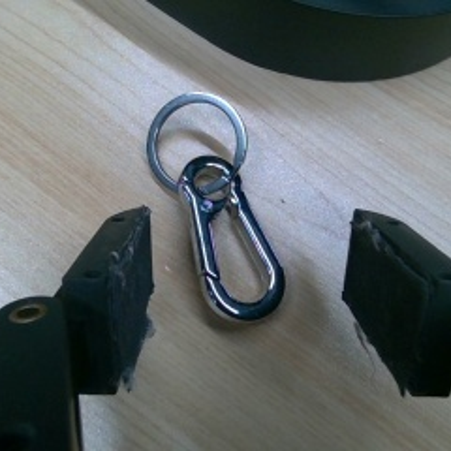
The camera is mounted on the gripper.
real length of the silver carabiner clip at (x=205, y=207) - 48mm.
